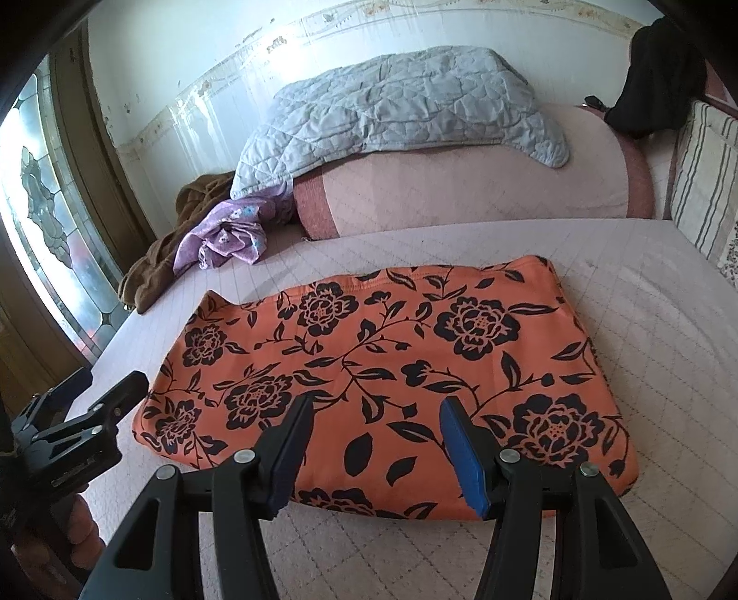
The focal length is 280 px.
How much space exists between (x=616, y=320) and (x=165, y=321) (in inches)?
28.59

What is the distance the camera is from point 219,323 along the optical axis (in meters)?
0.354

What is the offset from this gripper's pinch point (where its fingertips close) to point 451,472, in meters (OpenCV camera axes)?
(0.044, 0.050, 0.018)

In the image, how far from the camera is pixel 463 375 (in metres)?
0.211

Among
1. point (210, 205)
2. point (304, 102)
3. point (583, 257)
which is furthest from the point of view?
point (210, 205)

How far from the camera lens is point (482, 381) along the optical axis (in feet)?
0.660

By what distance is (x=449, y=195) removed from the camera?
0.453 metres

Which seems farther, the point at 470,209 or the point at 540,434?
the point at 470,209

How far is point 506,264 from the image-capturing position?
28.8 centimetres

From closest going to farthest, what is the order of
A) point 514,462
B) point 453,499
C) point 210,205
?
point 514,462 → point 453,499 → point 210,205

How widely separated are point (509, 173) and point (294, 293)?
1.332 feet

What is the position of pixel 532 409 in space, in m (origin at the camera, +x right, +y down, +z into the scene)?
(0.111, 0.059, 0.171)

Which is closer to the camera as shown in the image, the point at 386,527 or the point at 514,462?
the point at 514,462

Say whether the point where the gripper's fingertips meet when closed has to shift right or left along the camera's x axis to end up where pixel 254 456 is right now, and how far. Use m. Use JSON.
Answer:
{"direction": "left", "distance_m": 0.037}

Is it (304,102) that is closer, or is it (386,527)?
(386,527)

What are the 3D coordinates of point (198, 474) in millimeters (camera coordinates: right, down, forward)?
(-56, 47, 68)

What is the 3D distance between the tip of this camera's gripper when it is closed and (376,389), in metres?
0.088

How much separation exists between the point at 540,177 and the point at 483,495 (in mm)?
516

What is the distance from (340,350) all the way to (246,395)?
0.327 ft

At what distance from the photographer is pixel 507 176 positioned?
40.5 cm

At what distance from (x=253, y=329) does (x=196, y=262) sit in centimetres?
43.2

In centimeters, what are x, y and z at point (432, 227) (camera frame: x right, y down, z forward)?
(10.1, -16.9, 46.1)

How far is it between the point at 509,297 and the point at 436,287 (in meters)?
0.078

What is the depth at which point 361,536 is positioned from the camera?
6.23 inches

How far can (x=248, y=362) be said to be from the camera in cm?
28.8

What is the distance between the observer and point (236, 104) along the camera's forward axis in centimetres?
60.0

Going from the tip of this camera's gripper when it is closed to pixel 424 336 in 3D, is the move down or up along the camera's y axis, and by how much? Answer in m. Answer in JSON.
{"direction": "up", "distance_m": 0.026}
